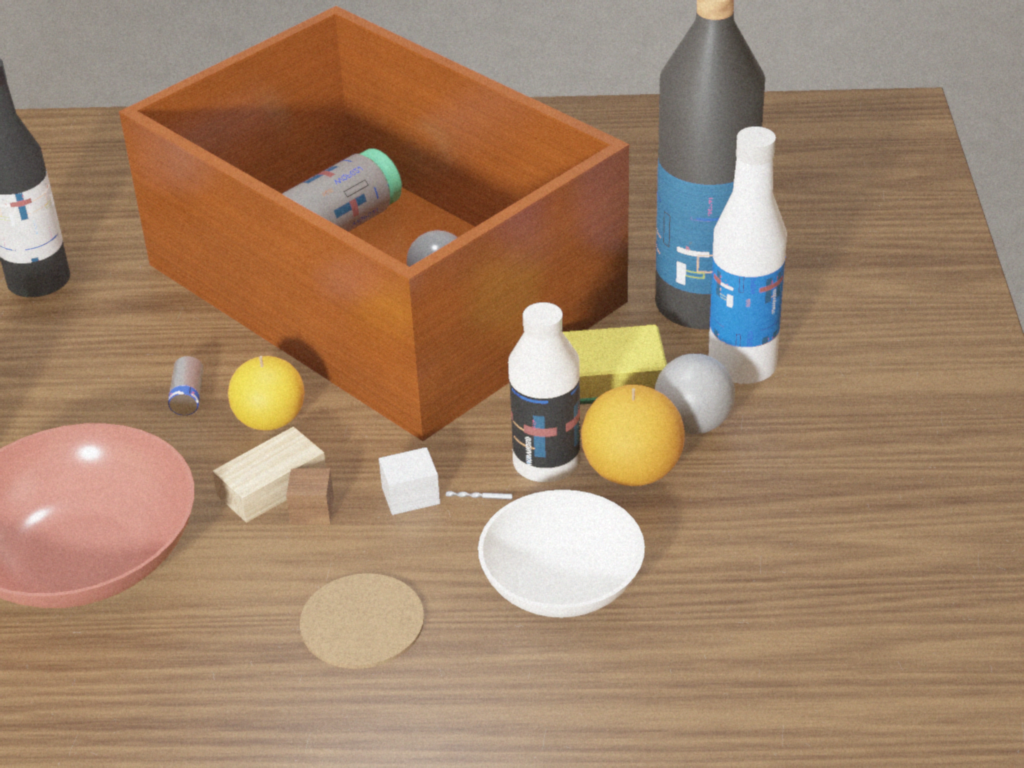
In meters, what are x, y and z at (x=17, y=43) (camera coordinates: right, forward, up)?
(-1.009, 3.715, 0.694)

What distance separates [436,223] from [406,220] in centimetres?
3.0

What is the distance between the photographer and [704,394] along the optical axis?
148.5 centimetres

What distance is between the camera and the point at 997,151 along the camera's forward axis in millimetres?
3285

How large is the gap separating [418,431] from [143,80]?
2.244 meters

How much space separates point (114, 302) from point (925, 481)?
756mm

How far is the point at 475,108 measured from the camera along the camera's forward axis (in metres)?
1.675

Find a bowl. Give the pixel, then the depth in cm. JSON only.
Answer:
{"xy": [87, 512], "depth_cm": 147.4}

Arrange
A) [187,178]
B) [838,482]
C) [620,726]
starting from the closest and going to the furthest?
[620,726], [838,482], [187,178]

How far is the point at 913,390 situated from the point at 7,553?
2.505 feet

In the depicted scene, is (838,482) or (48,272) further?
(48,272)

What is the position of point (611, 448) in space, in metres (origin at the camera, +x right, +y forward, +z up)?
(0.079, 1.437, -0.051)

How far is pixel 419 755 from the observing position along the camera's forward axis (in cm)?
127.8

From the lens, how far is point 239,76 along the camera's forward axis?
170.7 cm

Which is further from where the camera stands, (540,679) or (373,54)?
(373,54)

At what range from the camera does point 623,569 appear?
1.391 m

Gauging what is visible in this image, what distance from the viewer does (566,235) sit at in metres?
1.555

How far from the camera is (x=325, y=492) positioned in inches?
56.79

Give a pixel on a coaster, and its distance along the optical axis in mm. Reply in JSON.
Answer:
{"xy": [362, 621], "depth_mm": 1372}
